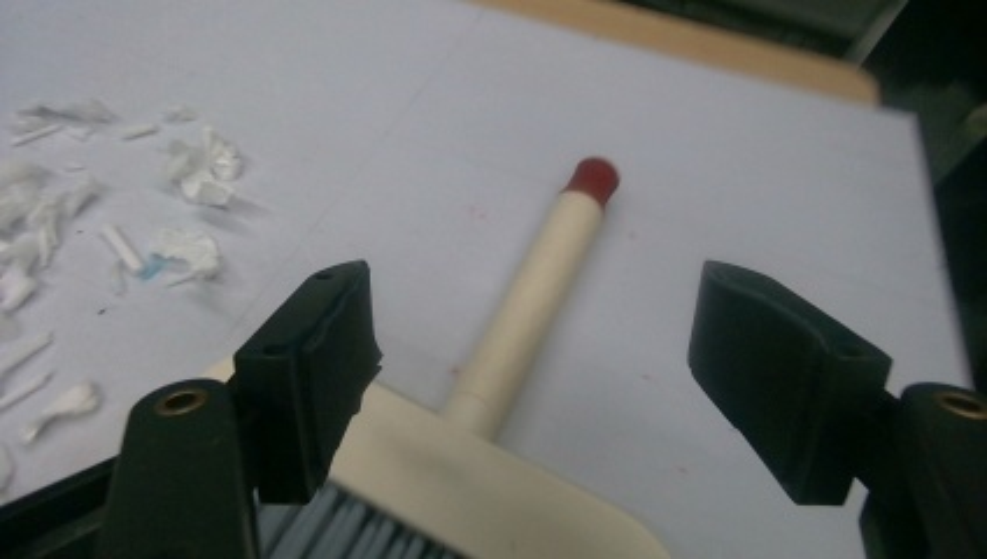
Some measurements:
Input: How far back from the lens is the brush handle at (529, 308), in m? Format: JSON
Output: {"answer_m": 0.205}
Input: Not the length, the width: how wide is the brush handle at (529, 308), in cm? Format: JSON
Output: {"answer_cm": 2.2}
